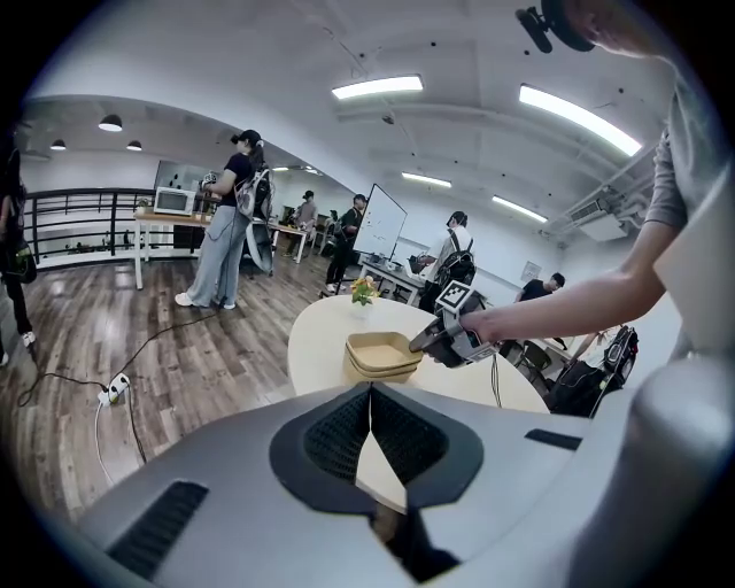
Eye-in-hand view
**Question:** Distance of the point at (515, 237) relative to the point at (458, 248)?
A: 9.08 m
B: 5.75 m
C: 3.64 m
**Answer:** C

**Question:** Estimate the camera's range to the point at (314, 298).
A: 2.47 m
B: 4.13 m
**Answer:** A

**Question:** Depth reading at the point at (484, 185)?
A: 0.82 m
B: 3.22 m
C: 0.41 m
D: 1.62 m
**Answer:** B

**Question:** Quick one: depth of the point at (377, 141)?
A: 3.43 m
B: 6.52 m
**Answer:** A

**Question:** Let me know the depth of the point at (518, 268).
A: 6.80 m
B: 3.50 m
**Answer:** B

